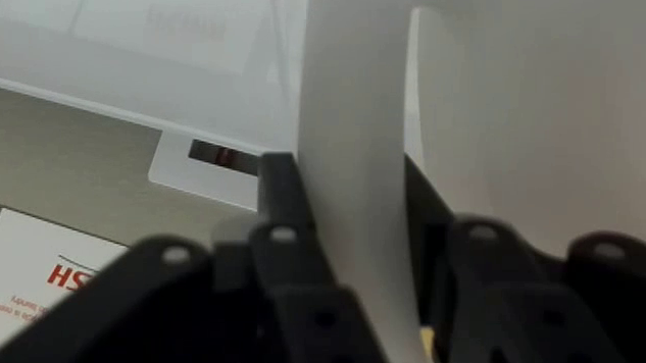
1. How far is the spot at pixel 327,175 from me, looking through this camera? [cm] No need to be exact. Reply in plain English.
It's about 15cm away.
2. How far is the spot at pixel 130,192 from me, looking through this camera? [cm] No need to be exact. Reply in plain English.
It's about 96cm away.
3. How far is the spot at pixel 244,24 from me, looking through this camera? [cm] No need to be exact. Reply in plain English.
It's about 51cm away.
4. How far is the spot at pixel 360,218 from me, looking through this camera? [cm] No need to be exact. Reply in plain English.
It's about 15cm away.
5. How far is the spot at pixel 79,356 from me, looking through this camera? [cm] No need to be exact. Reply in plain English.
It's about 9cm away.
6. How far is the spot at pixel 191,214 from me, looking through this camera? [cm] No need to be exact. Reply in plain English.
It's about 97cm away.
